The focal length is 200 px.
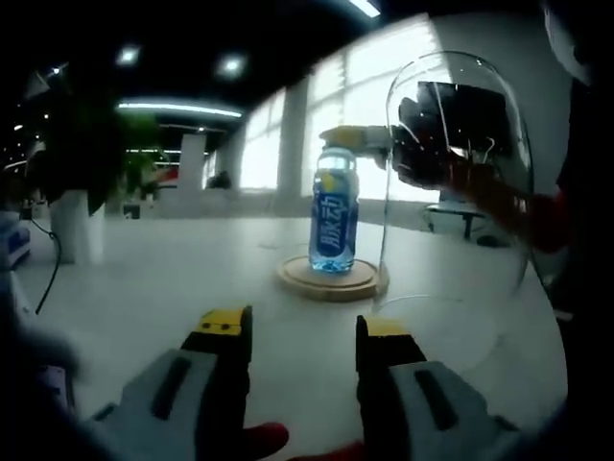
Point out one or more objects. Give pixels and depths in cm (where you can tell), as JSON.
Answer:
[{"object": "table", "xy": [154, 279], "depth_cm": 23.0}, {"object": "upright Mizone", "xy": [332, 216], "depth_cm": 28.0}, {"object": "glass cover", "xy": [451, 182]}]

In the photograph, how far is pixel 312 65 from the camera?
7.636 feet

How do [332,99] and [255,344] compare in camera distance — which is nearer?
[255,344]

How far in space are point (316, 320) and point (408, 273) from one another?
0.229m

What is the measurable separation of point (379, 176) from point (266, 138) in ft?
7.730

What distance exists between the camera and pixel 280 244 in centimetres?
54.4

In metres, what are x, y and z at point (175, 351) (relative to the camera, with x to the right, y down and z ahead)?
(-0.052, 0.049, 0.052)

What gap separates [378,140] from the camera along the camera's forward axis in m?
0.257

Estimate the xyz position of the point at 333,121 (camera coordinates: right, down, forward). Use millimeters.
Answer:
(233, -1095, 2008)

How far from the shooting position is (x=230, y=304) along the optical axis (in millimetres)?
209

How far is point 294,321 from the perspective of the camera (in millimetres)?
192

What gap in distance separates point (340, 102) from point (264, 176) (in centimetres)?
176.7

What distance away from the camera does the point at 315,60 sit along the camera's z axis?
2.283m

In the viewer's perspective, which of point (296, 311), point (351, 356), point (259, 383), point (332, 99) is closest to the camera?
point (259, 383)

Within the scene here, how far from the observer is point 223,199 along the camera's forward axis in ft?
3.432

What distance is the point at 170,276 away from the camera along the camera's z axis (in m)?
0.254

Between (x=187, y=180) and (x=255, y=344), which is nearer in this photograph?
(x=255, y=344)

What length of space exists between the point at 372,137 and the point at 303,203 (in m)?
2.118
